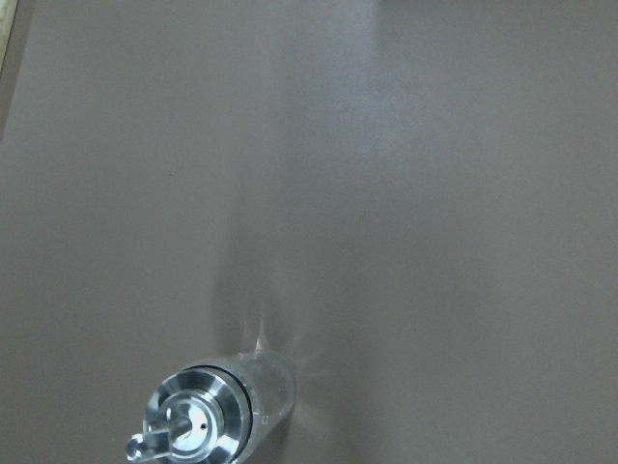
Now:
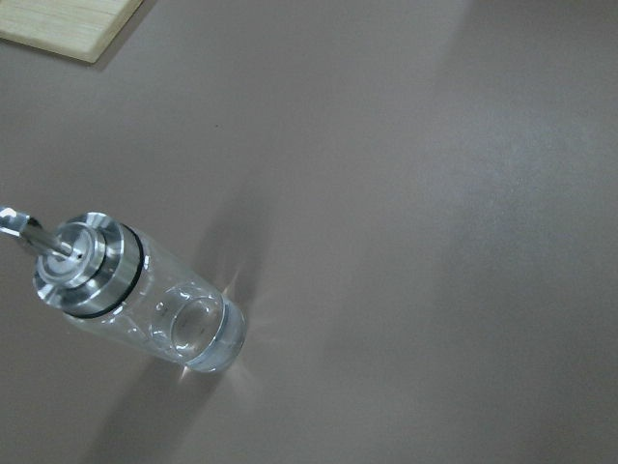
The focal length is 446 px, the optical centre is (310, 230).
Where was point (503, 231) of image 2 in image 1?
[483, 206]
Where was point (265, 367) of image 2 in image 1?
[326, 399]
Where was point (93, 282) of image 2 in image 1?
[226, 438]
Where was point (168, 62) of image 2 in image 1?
[77, 114]
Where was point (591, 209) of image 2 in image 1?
[545, 164]
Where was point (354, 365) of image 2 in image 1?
[404, 367]
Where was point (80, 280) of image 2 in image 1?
[215, 445]
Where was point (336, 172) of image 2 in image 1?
[316, 192]
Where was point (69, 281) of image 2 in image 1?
[206, 452]
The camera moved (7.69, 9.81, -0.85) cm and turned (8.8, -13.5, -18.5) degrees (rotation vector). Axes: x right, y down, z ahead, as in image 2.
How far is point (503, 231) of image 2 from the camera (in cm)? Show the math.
In image 1: (483, 206)
Lens distortion: small
With the camera's turn undone = (483, 206) rotated by (-8.8, 13.5, 18.5) degrees = (607, 359)
Parallax in y = 359 − 231 = 128 px
Pixels from centre = 359 − 230 = 129 px
Depth = (focal length × move down − pixels from centre × move ahead) / parallax = (446 × 9.81 − 129 × (-0.85)) / 128 = (4375.26 − (-109.65)) / 128 = 4484.91 / 128 = 35.0 cm
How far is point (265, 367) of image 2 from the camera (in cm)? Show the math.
In image 1: (326, 399)
Lens distortion: small
With the camera's turn undone = (326, 399) rotated by (-8.8, 13.5, 18.5) degrees = (365, 501)
Parallax in y = 501 − 367 = 134 px
Pixels from centre = 501 − 230 = 271 px
Depth = (focal length × move down − pixels from centre × move ahead) / parallax = (446 × 9.81 − 271 × (-0.85)) / 134 = (4375.26 − (-230.35)) / 134 = 4605.61 / 134 = 34.4 cm
